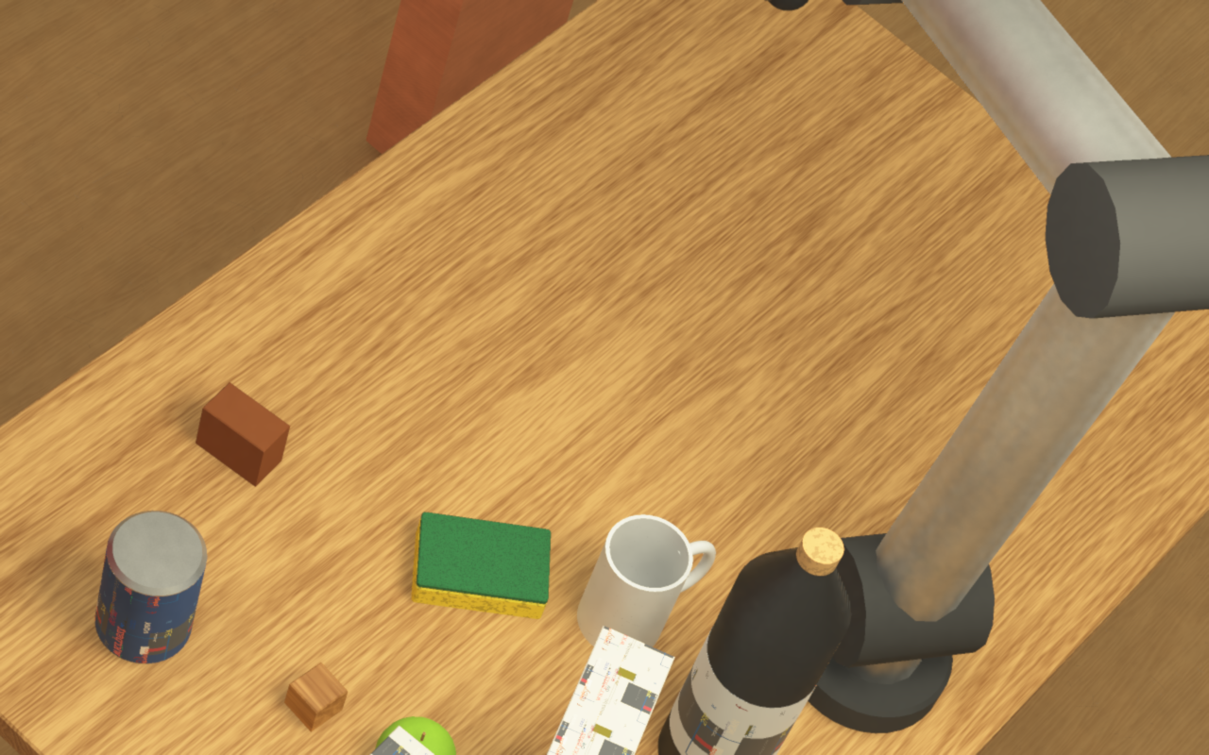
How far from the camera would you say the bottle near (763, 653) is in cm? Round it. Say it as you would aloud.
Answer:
two hundred twelve centimetres
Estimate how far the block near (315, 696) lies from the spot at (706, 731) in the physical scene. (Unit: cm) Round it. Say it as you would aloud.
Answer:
thirty centimetres
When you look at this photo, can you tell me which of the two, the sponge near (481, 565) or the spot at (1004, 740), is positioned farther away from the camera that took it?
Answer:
the spot at (1004, 740)
